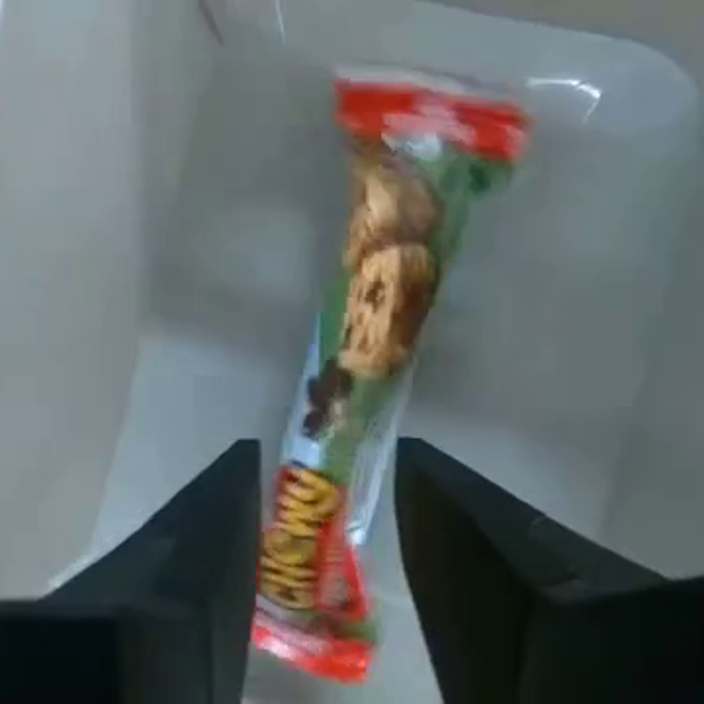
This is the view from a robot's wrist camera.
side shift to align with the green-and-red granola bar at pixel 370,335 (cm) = right by 0.9
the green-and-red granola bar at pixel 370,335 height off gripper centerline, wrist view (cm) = up by 1.7
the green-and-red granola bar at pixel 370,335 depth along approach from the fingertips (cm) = 1.6
